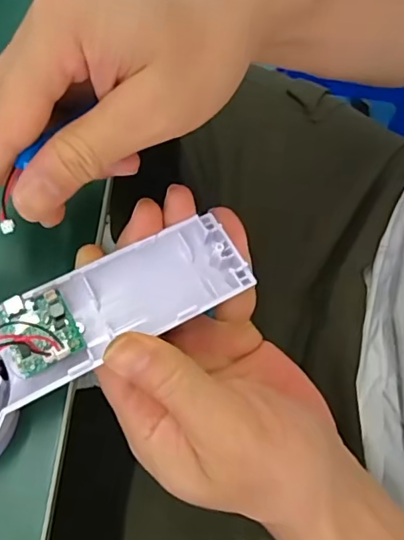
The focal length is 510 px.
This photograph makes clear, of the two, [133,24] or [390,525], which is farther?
[390,525]

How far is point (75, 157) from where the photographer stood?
0.18 m

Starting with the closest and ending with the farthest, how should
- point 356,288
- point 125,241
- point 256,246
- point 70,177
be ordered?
point 70,177
point 125,241
point 356,288
point 256,246

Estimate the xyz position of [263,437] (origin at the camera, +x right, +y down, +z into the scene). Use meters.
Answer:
(0.022, 0.064, 0.213)

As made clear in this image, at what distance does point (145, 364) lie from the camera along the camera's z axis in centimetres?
20.4

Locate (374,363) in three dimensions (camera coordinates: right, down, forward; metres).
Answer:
(0.121, 0.065, 0.396)

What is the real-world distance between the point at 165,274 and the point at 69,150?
7.8cm

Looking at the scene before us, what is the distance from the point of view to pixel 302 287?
17.99 inches

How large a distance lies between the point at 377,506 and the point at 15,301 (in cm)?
19.1

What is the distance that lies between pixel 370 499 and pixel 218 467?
0.09 m

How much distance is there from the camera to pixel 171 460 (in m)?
0.22

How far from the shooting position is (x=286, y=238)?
0.48m

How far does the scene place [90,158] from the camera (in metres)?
0.19

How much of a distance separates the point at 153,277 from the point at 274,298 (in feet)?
0.77

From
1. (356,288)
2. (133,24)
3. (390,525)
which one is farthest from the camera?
(356,288)

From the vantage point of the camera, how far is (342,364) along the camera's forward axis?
0.37 metres

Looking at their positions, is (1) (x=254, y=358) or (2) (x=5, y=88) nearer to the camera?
(2) (x=5, y=88)

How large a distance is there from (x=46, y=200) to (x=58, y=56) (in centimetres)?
5.3

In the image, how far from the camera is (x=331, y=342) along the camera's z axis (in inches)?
14.80

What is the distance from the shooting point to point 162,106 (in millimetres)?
178

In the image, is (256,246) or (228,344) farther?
(256,246)

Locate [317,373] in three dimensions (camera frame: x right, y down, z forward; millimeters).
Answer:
(76, 68, 370)
